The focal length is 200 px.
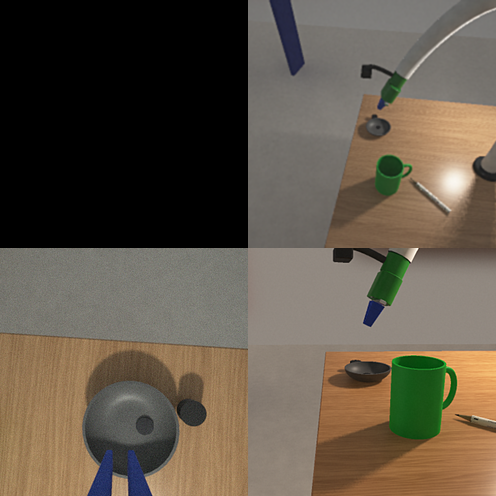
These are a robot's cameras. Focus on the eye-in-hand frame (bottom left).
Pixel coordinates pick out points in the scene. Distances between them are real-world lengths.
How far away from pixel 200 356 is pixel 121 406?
104 millimetres

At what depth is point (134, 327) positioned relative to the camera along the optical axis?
1.114m

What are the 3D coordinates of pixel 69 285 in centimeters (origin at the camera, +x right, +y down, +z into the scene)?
(-31.0, -49.1, 115.6)

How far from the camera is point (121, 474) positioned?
207 mm

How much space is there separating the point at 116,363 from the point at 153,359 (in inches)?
1.67

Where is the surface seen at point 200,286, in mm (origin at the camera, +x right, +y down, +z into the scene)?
(405, -449, 1091)

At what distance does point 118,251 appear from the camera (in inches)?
44.77

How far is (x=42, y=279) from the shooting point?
1171 millimetres

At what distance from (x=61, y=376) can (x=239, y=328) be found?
1085 mm

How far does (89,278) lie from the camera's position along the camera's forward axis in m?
1.147

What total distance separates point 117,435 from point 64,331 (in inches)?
40.14

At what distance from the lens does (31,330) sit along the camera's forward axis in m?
1.166

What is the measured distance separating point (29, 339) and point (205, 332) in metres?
1.008

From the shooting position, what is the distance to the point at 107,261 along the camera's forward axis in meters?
1.141

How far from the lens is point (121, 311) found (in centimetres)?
112.4

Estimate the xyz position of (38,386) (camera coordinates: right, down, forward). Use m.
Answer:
(-0.103, 0.017, 0.245)

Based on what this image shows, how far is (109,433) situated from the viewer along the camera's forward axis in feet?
0.760
